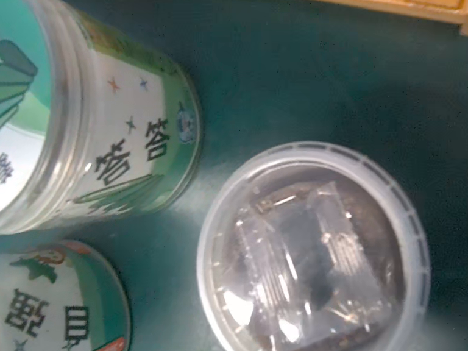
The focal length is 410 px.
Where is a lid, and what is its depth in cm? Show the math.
Position in the image: (313, 249)
Opposite edges: (197, 267), (428, 267)
Apparent size = 428 - 197 = 231 px
Actual size: about 6.9 cm
Depth = focal length * actual size / apparent size = 410 * 6.9 / 231 = 12.2 cm
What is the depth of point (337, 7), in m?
0.183
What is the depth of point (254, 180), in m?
0.127
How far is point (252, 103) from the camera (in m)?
0.196
